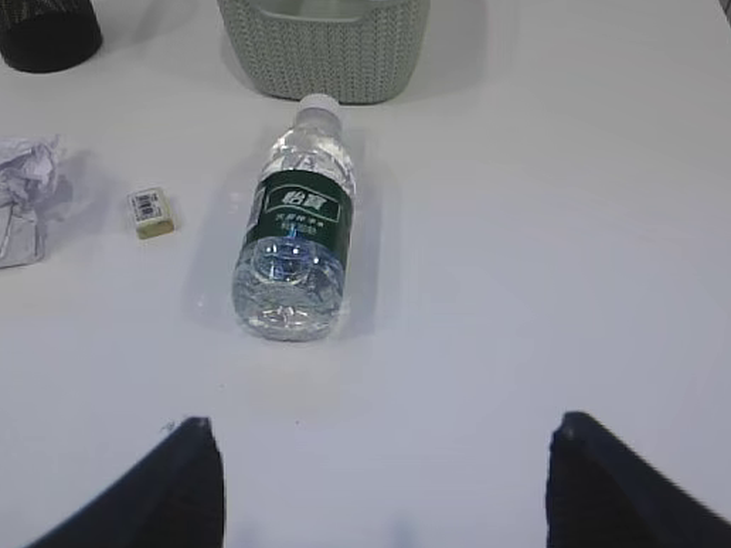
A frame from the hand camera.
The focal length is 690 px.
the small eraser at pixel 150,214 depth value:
17.4 in
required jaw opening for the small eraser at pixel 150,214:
0.9 in
